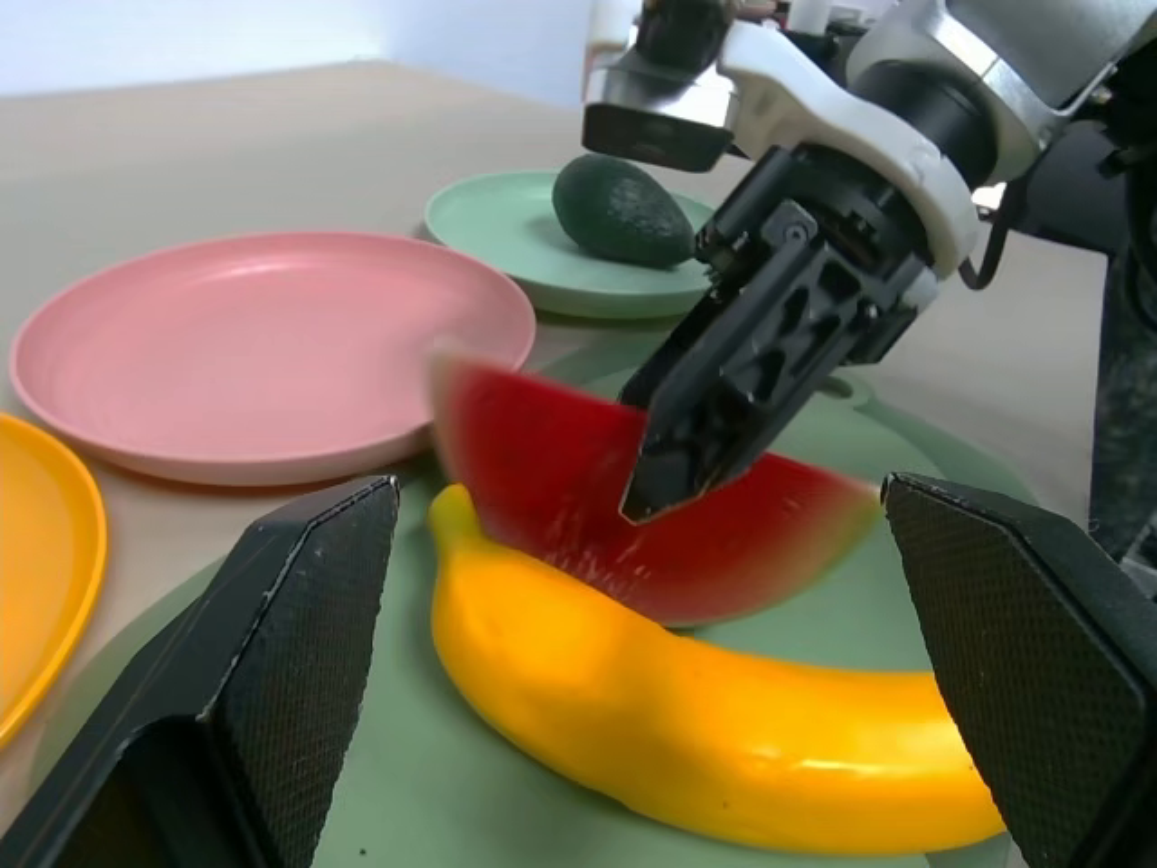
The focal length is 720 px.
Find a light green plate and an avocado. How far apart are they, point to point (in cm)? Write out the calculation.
Light green plate: pixel (496, 217), depth ≈ 45.1 cm
Avocado: pixel (617, 212), depth ≈ 40.2 cm
Gap across the image ≈ 7.5 cm
Depth gap = 45.1 − 40.2 = 4.9 cm
Straight-line distance = √(gap across the image² + depth gap²) = √(7.5² + 4.9²) = 9.0 cm
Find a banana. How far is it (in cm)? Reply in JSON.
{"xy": [742, 749], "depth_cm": 14.9}
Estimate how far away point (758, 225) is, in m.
0.19
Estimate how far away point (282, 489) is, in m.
0.24
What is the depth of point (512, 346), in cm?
30.6
